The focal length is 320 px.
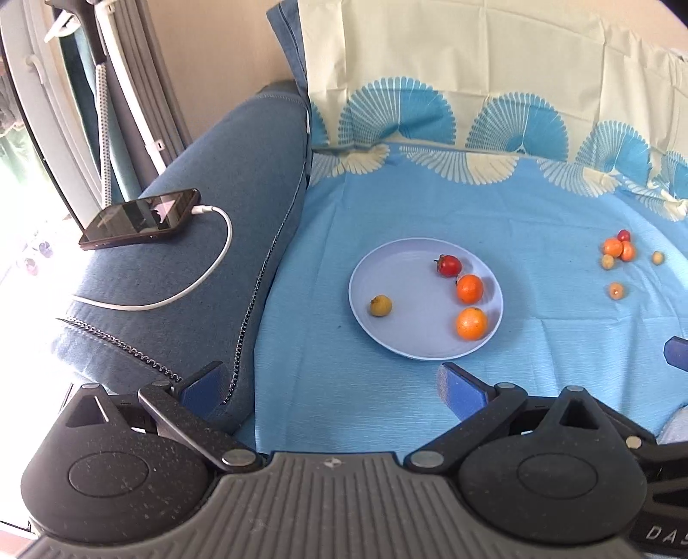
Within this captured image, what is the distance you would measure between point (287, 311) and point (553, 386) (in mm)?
341

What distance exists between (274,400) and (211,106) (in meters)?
0.933

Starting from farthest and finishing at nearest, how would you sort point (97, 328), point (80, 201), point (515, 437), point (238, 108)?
point (80, 201) → point (238, 108) → point (97, 328) → point (515, 437)

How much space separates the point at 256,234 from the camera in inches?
16.20

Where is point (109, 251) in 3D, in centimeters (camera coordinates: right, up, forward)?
(-24.8, 4.0, 28.5)

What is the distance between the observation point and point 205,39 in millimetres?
665

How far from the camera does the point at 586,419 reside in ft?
0.224

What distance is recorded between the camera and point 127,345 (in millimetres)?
225

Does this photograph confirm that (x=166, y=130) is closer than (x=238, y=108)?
No

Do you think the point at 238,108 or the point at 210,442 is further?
the point at 238,108

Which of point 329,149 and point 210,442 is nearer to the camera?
point 210,442

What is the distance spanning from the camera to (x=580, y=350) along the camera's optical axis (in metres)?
0.322

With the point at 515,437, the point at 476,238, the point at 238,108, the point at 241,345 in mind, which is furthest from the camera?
the point at 238,108

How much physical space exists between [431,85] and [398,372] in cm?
57.5

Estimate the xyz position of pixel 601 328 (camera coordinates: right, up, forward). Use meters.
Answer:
(0.376, -0.057, 0.334)

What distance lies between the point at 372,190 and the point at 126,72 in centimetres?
64.4

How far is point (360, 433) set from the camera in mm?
304

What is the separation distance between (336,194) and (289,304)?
0.865 ft

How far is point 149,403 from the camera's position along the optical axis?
0.078 m

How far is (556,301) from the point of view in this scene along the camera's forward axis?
379 mm

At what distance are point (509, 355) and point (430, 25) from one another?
2.101ft

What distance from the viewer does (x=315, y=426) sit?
312 millimetres

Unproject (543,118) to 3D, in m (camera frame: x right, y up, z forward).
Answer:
(0.477, 0.389, 0.543)
